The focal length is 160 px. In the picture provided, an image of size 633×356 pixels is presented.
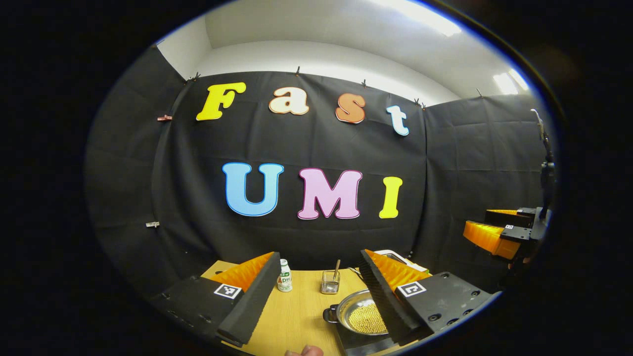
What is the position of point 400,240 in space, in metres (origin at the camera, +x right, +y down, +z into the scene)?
(0.604, 0.478, 0.942)

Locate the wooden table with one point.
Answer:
[296,316]

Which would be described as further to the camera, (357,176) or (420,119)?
(420,119)

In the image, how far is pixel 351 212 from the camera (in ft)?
2.906

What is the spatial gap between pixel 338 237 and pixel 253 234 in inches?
18.92

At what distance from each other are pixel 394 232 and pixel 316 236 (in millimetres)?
546

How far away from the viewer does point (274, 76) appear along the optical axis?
0.839m

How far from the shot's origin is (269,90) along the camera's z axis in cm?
82.5

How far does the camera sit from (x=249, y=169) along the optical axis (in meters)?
0.776

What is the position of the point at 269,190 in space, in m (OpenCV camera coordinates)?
(-0.244, 0.051, 0.798)

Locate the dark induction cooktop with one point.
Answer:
(357,342)

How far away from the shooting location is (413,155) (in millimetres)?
1002

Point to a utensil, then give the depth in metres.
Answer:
(330,282), 0.515 metres

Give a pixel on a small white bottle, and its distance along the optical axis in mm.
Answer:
(284, 276), 507 mm

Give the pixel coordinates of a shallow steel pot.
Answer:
[356, 303]

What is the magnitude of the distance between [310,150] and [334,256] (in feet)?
2.379

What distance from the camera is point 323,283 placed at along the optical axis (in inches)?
20.83

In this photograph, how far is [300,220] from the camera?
83.0 centimetres

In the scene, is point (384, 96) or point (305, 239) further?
point (384, 96)

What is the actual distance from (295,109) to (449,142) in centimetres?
113.8

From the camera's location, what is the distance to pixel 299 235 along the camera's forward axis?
0.826 meters
